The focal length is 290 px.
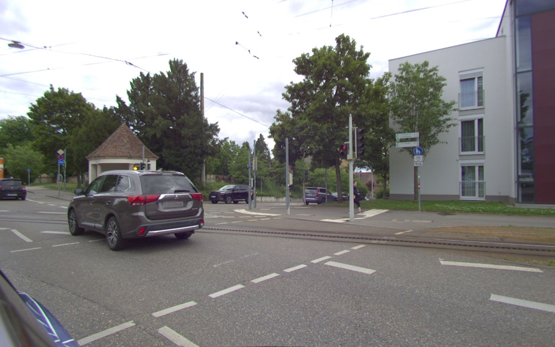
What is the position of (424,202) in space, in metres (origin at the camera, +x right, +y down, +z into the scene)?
(9.49, 1.81, 18.10)

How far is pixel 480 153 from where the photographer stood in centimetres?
1735

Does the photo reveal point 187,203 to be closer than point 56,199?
Yes

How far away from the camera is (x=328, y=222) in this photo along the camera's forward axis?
10697 millimetres

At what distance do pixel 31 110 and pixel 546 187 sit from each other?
4670 centimetres

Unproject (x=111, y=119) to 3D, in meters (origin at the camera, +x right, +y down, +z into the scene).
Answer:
(-14.91, -4.73, 26.59)

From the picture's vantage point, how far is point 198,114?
91.6 feet

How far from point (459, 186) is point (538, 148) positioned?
4270mm

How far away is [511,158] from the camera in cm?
1600

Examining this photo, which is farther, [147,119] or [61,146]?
[61,146]

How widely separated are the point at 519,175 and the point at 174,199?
16852 mm

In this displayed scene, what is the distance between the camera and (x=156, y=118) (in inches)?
978

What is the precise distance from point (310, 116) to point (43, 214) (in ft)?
46.1

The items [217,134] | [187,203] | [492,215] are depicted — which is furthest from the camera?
[217,134]

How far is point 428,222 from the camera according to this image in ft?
37.4

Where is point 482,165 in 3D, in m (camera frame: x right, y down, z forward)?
(12.57, -0.43, 17.31)

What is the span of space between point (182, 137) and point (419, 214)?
18941 millimetres

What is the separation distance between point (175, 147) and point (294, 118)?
523 inches

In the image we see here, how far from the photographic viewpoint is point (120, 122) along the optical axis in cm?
2676

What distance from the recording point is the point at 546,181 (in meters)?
13.8

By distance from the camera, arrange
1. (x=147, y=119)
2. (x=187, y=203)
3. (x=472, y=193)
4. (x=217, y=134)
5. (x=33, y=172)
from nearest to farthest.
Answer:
(x=187, y=203)
(x=472, y=193)
(x=147, y=119)
(x=217, y=134)
(x=33, y=172)

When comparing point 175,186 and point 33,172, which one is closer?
point 175,186

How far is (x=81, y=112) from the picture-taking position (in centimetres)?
3382
